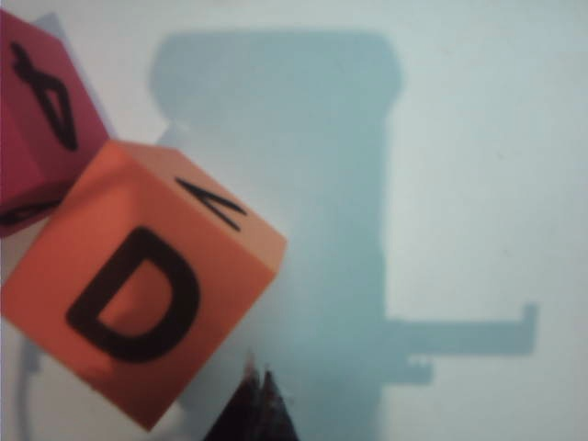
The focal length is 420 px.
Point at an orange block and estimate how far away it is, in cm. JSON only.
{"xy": [150, 262], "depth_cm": 10.1}
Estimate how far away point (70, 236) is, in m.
0.10
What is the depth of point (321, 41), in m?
0.14
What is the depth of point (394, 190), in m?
0.15
